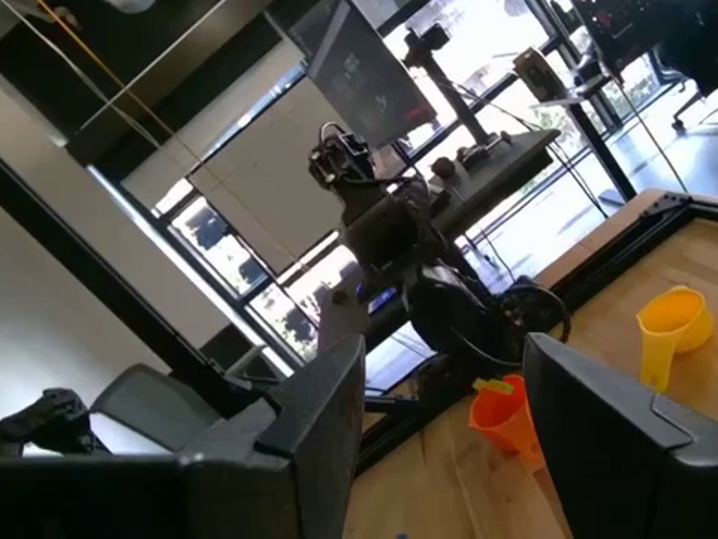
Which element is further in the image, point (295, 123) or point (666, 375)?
point (295, 123)

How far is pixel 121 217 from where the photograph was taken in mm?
3305

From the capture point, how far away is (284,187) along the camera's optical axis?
10.421 ft

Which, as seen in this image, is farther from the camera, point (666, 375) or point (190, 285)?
point (190, 285)

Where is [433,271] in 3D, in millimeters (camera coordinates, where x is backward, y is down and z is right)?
(-456, 2, 71)

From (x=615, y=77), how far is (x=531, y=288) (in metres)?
2.033

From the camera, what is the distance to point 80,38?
3.167 metres

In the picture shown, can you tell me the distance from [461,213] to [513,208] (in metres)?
2.222

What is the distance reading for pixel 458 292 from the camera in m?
0.430

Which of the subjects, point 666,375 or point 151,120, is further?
point 151,120

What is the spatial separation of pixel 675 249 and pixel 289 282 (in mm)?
2893

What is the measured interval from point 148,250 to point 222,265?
0.473 meters

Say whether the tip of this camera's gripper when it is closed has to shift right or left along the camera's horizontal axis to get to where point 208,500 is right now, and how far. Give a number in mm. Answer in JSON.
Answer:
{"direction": "left", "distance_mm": 33}

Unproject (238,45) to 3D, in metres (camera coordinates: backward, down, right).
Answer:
(-3.224, -1.452, -0.773)

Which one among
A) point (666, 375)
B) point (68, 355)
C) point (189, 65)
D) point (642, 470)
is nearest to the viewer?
point (642, 470)

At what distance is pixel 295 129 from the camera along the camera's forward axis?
3.098 metres

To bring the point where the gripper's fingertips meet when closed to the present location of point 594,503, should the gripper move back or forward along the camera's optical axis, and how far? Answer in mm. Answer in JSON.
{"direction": "back", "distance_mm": 35}

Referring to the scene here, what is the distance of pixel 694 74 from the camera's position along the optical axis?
2.443m

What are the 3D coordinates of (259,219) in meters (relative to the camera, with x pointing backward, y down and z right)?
(-3.218, -0.324, -0.633)

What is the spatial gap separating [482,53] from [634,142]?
123.8 centimetres

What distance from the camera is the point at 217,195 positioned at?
3178mm

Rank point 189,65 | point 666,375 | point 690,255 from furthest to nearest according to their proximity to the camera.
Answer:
point 189,65, point 690,255, point 666,375

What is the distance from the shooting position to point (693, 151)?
2.689 meters

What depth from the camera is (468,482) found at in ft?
1.930

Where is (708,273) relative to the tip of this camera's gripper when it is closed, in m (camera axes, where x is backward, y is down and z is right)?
(-0.462, -0.014, 0.420)

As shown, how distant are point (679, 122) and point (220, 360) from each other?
3526 millimetres

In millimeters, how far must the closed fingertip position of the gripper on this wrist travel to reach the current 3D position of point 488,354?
385
